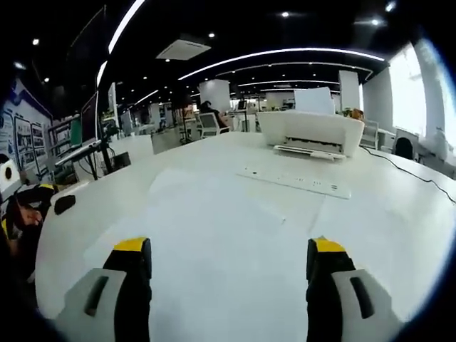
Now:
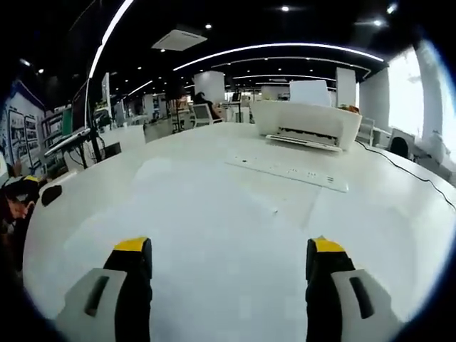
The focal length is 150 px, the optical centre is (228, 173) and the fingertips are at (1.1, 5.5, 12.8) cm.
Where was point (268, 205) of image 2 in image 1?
[274, 214]
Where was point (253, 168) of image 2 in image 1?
[261, 179]
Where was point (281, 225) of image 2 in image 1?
[286, 232]
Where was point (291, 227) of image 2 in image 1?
[295, 234]
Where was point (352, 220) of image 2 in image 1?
[353, 224]
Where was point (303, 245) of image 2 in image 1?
[305, 246]
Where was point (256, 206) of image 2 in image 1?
[262, 215]
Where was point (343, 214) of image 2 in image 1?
[345, 219]
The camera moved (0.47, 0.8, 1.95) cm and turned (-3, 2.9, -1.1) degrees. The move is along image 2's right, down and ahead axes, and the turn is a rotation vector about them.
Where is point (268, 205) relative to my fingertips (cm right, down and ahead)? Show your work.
Match in image 1: (274, 214)
Lens distortion: small
Without the rotation = (274, 214) rotated by (3, -2.9, 1.1) degrees = (265, 206)
Shift in x = 265 − 268 = -3 px, too small to triangulate
Estimated depth ≈ 20.3 cm
Right of the camera ≈ 5.6 cm
Down from the camera ≈ 4.6 cm
From the fingertips = (right, down, depth) − fingertips = (5.6, 4.6, 20.3) − (1.1, 5.5, 12.8) = (4.5, -0.9, 7.5) cm
Between the fingers? no
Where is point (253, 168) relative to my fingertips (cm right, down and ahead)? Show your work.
Match in image 1: (261, 179)
Lens distortion: small
Without the rotation = (261, 179) rotated by (3, -2.9, 1.1) degrees = (253, 172)
Shift in y = 172 − 168 = 4 px, too small to triangulate
Estimated depth ≈ 31.5 cm
Right of the camera = (x − centre x) × depth / focal length = (253 − 228) × 31.5 / 150 = 5.2 cm
Down from the camera = (y − centre y) × depth / focal length = (168 − 173) × 31.5 / 150 = -1.1 cm
From the fingertips = (right, down, depth) − fingertips = (5.2, -1.1, 31.5) − (1.1, 5.5, 12.8) = (4.1, -6.6, 18.7) cm
Between the fingers? no
